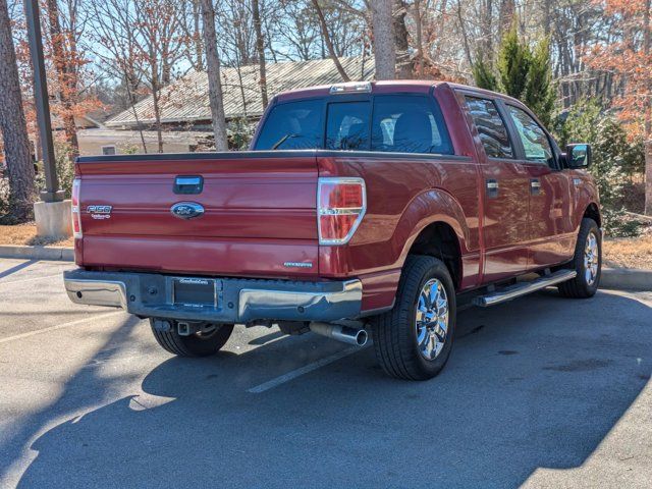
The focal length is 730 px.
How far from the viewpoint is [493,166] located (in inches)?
231

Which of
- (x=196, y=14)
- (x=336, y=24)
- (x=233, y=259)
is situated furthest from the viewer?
(x=336, y=24)

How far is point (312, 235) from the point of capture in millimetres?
4207

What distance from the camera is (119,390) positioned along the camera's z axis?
5.10 metres

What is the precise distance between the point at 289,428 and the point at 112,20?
20214 millimetres

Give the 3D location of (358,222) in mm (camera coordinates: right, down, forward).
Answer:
(187, -127, 4250)

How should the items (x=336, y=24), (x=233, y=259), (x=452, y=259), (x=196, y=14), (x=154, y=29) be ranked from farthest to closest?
(x=336, y=24)
(x=196, y=14)
(x=154, y=29)
(x=452, y=259)
(x=233, y=259)

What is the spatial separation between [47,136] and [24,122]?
4080mm

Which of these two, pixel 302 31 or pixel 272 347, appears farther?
pixel 302 31

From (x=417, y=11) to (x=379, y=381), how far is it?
11652 millimetres

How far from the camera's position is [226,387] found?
5105mm

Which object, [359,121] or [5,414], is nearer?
[5,414]

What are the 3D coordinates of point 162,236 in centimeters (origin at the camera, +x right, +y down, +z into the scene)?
(-105, -5, 471)

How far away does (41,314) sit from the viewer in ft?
25.2

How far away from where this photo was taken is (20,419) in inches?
178

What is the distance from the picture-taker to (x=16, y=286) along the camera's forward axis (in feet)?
31.2

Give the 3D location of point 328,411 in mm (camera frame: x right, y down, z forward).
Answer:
(16, 1038, 4551)

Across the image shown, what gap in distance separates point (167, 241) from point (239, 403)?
1148 mm

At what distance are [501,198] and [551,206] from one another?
1.13 metres

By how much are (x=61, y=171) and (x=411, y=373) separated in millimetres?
15122

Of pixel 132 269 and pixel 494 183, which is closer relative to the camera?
pixel 132 269

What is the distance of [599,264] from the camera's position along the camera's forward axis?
7977 mm

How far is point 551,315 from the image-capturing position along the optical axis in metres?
7.08
